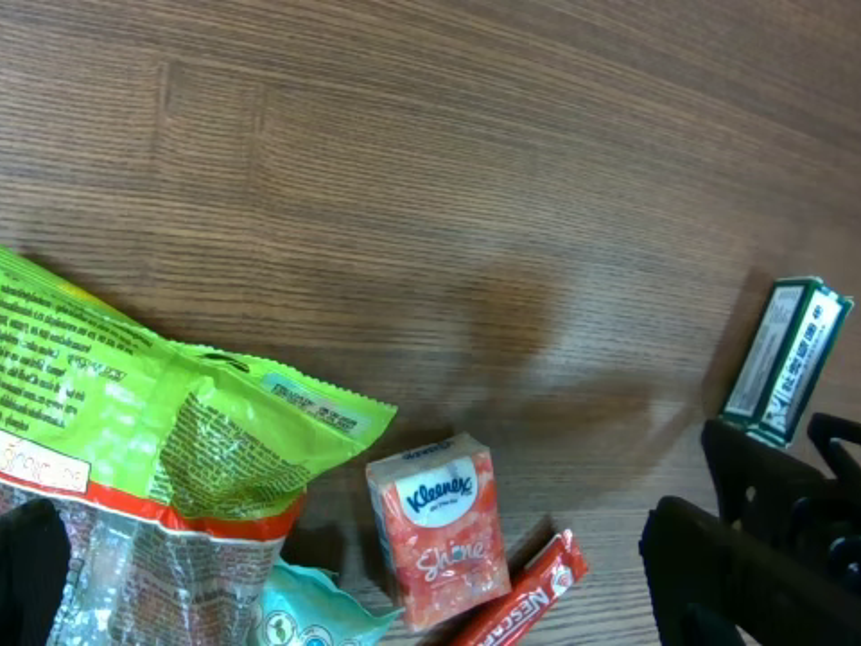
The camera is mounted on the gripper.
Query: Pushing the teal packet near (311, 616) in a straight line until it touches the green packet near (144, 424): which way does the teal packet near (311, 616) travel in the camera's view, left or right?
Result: left
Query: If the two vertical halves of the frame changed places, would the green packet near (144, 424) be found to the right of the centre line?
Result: yes
